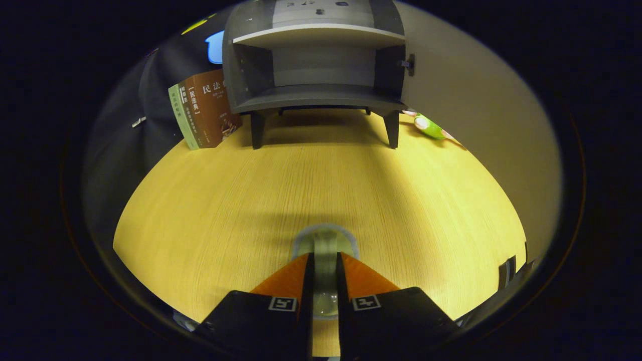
[request] Report the depth value at the green toy at x=429, y=126.
A. 37.3cm B. 17.9cm
[reply] A. 37.3cm
[request] how far between the green book at x=207, y=108 and the yellow wooden table at x=210, y=200
A. 55.1cm B. 29.9cm C. 101.8cm
[reply] B. 29.9cm
[request] How distant is the grey cabinet at x=316, y=65 from the surface at x=444, y=162?
A. 52.7cm B. 36.7cm C. 75.7cm
[reply] A. 52.7cm
